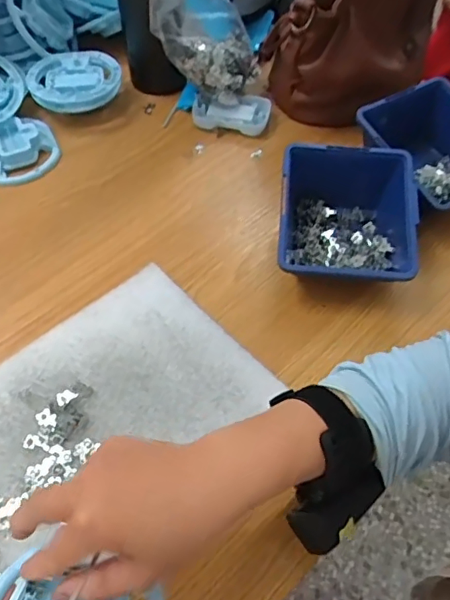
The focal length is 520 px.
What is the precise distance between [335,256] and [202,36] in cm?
30.9

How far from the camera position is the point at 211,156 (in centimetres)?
59.9

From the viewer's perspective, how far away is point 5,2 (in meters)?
0.62

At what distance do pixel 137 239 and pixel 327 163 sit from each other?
0.20 m

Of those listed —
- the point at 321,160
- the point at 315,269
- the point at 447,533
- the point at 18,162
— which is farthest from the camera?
the point at 447,533

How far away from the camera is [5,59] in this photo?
24.63 inches

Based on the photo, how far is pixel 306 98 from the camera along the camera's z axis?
1.964ft

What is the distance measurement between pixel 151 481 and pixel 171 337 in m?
0.20

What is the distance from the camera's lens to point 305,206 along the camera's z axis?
0.54 metres

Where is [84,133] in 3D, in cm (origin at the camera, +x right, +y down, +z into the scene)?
(-16.4, -19.3, 62.4)

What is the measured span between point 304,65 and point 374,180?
0.14 m

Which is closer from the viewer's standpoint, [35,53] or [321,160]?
[321,160]

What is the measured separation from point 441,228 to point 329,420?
297 millimetres

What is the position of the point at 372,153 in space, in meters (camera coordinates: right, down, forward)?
(0.140, -0.138, 0.508)

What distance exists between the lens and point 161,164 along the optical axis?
0.59m

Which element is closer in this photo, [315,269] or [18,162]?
[315,269]

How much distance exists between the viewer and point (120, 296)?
0.48 meters

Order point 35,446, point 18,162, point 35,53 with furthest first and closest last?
point 35,53 > point 18,162 > point 35,446

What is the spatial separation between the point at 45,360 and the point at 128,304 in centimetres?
8.7

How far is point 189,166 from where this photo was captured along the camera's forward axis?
59.4cm

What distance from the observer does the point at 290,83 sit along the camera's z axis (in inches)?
23.43

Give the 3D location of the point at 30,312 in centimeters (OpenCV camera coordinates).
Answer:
(-18.0, 1.2, 48.4)

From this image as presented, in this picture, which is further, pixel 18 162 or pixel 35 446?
pixel 18 162
